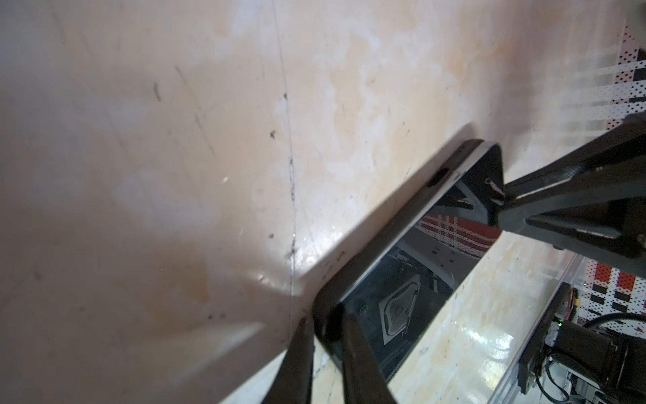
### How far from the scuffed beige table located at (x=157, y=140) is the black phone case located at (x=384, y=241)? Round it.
About 4 inches, straight-line.

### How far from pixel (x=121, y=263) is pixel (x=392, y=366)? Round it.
About 5 inches, straight-line.

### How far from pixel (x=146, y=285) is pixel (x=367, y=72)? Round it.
About 4 inches, straight-line.

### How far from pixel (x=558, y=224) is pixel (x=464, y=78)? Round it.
About 4 inches, straight-line.

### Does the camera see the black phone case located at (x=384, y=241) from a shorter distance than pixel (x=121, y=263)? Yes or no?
no

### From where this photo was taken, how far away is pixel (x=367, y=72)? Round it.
Approximately 4 inches.

